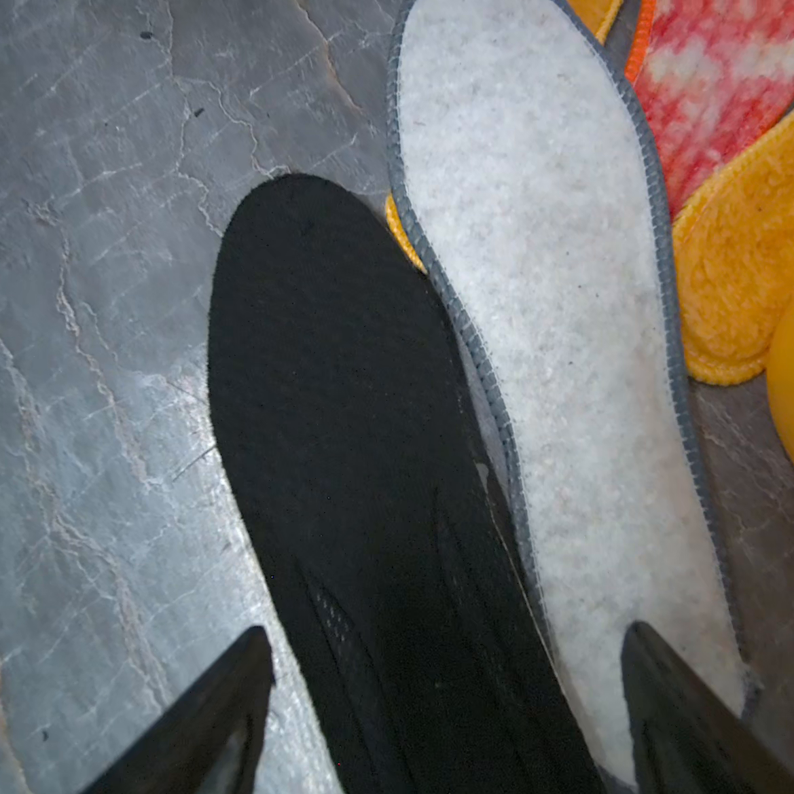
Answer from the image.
1. wrist cam says up or down from the tool axis for the black insole @ (341,423)?
up
2. How much more must the gripper move forward for its fingers to be level with the black insole @ (341,423) in cm?
6.9 cm
3. Is the black insole @ (341,423) on the left or right of the gripper as seen in the photo?
left
